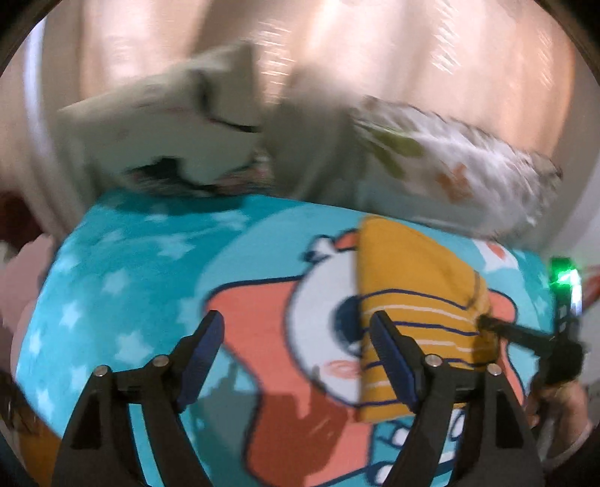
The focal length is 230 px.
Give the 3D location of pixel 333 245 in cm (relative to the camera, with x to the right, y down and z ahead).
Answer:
(5.6, -0.9, 34.5)

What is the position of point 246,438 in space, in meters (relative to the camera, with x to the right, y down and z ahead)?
(-0.052, 0.193, 0.175)

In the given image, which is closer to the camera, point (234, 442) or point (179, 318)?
point (234, 442)

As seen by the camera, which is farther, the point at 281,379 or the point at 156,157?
the point at 156,157

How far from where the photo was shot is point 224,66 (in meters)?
0.173

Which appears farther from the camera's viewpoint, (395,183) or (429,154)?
(395,183)

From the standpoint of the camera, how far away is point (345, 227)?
37.3 cm

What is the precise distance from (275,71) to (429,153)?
254mm

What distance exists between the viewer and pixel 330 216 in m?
0.386

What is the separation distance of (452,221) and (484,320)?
22.2 centimetres

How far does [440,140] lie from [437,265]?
0.189 m

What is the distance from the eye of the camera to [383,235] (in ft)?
1.020

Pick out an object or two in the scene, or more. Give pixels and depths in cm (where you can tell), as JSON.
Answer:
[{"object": "blanket", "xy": [131, 281], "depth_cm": 27.3}, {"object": "pale curtain", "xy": [375, 45]}]

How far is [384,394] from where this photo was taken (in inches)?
6.97

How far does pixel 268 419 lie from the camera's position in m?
0.191

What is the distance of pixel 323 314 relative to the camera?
0.274 metres

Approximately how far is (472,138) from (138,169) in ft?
1.809

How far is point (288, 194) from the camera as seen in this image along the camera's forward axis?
1.517ft
